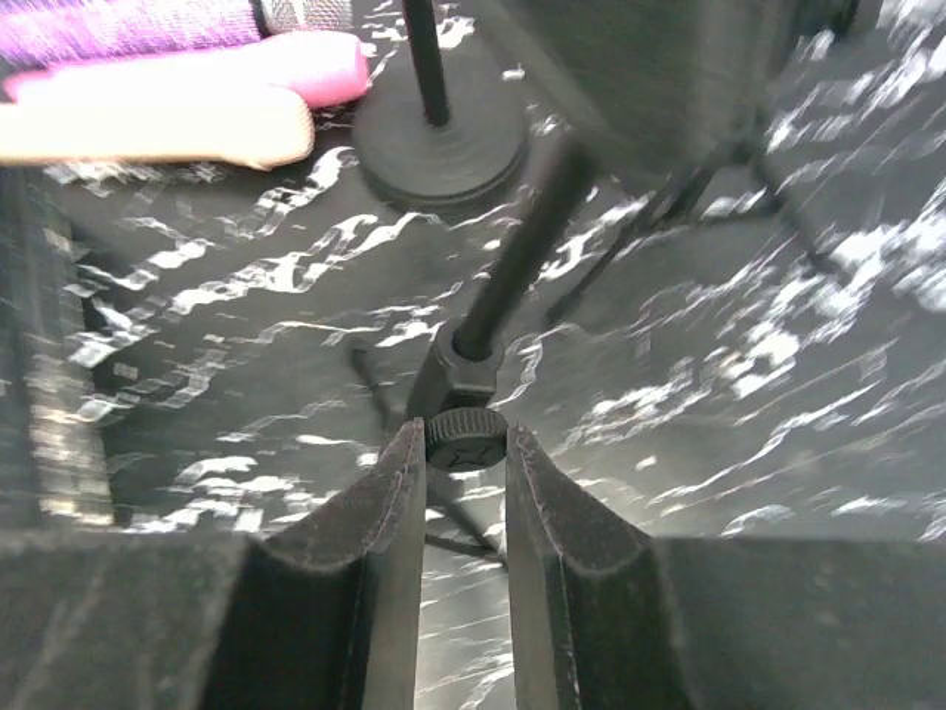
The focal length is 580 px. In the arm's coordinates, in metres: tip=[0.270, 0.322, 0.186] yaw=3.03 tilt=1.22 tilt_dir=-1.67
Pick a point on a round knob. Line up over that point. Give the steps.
Round knob: pixel (466, 438)
Where the gripper would land: (468, 437)
Offset right in the image ≈ 0.000 m
Offset up in the image ≈ -0.002 m
Image right, in the arm's axes = (cos(yaw), sin(yaw)) = (cos(3.03), sin(3.03)) = (-0.994, 0.111)
Image up, in the arm's axes = (-sin(yaw), cos(yaw)) = (-0.111, -0.994)
Move = offset right × image right + offset up × image up = 0.000 × (-0.994, 0.111) + (-0.002) × (-0.111, -0.994) = (0.000, 0.002) m
Target = tip + move = (0.270, 0.322) + (0.000, 0.002) = (0.270, 0.324) m
Distance to move = √(0.000² + 0.002²) = 0.002 m
Lined up before moving (within 0.02 m)? 0.002 < 0.02, so yes
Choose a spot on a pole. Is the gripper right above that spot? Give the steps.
Pole: pixel (518, 259)
Where the gripper would land: (468, 437)
Offset right in the image ≈ 0.012 m
Offset up in the image ≈ 0.029 m
Image right, in the arm's axes = (cos(yaw), sin(yaw)) = (cos(3.03), sin(3.03)) = (-0.994, 0.111)
Image up, in the arm's axes = (-sin(yaw), cos(yaw)) = (-0.111, -0.994)
Move = offset right × image right + offset up × image up = 0.012 × (-0.994, 0.111) + 0.029 × (-0.111, -0.994) = (-0.015, -0.027) m
Target = tip + move = (0.270, 0.322) + (-0.015, -0.027) = (0.255, 0.295) m
Distance to move = √((-0.015)² + (-0.027)²) = 0.031 m
Lined up (within 0.02 m)? 0.031 ≥ 0.02, so no
